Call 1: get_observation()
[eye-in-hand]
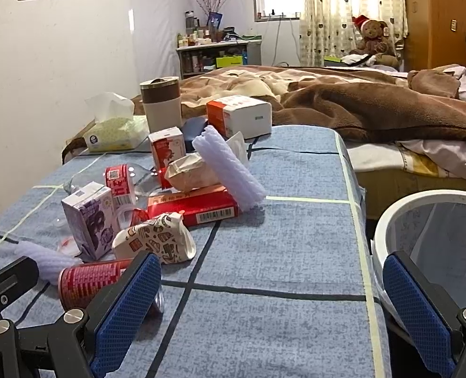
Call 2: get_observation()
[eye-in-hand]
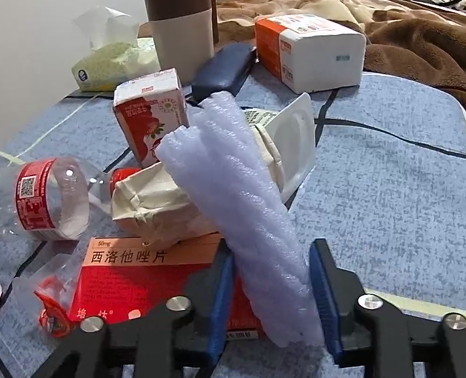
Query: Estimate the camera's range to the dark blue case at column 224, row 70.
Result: I'd say 32.5 centimeters.
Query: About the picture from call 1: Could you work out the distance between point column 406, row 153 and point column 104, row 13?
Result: Roughly 193.1 centimeters.
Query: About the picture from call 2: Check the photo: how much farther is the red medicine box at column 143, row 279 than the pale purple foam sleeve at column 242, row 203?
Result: Something like 4.2 centimeters.
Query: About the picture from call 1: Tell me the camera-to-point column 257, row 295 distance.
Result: Estimated at 23.9 centimeters.
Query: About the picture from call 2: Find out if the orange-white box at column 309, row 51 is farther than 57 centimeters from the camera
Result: nope
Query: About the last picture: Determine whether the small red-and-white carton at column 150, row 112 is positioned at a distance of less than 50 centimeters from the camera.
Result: yep
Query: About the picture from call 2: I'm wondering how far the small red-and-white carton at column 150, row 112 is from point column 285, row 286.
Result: The distance is about 15.9 centimeters.
